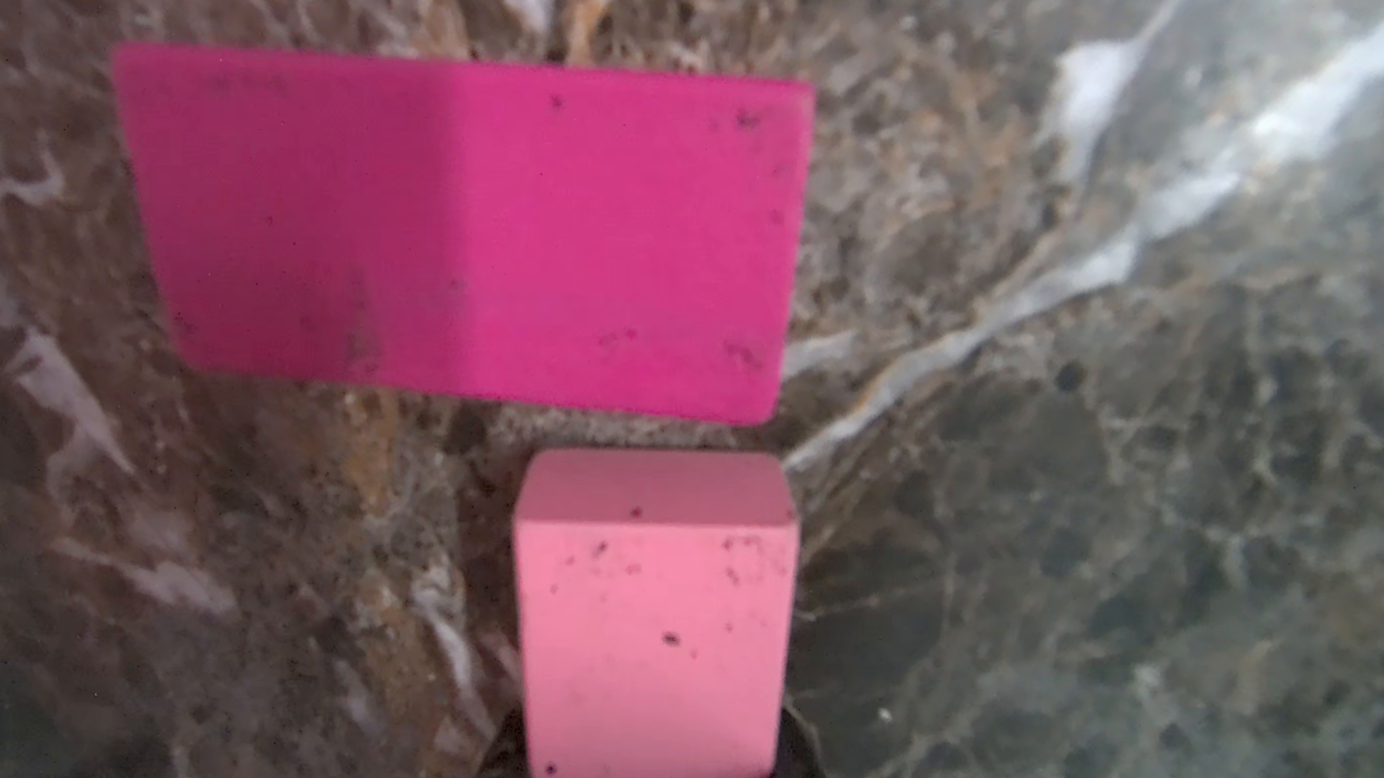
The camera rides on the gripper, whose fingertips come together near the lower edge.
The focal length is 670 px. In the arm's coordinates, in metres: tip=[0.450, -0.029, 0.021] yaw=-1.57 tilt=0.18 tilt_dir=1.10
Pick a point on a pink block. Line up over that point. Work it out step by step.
Pink block: pixel (649, 664)
Spot straight below the gripper: (651, 743)
Offset right in the image ≈ 0.002 m
Offset up in the image ≈ 0.027 m
Image right, in the arm's axes = (cos(yaw), sin(yaw)) = (cos(-1.57), sin(-1.57)) = (0.001, -1.000)
Image up, in the arm's axes = (-sin(yaw), cos(yaw)) = (1.000, 0.001)
Move = offset right × image right + offset up × image up = 0.002 × (0.001, -1.000) + 0.027 × (1.000, 0.001) = (0.027, -0.002) m
Target = tip + move = (0.450, -0.029) + (0.027, -0.002) = (0.477, -0.031) m
Length of the move = √(0.027² + (-0.002)²) = 0.027 m
Lined up before the move (within 0.02 m)? 0.027 ≥ 0.02, so no
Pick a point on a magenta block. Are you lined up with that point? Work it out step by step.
Magenta block: pixel (468, 236)
Spot straight below the gripper: (651, 743)
Offset right in the image ≈ -0.014 m
Offset up in the image ≈ 0.070 m
Image right, in the arm's axes = (cos(yaw), sin(yaw)) = (cos(-1.57), sin(-1.57)) = (0.001, -1.000)
Image up, in the arm's axes = (-sin(yaw), cos(yaw)) = (1.000, 0.001)
Move = offset right × image right + offset up × image up = -0.014 × (0.001, -1.000) + 0.070 × (1.000, 0.001) = (0.070, 0.014) m
Target = tip + move = (0.450, -0.029) + (0.070, 0.014) = (0.520, -0.015) m
Length of the move = √(0.070² + 0.014²) = 0.071 m
Lined up (within 0.02 m)? 0.071 ≥ 0.02, so no
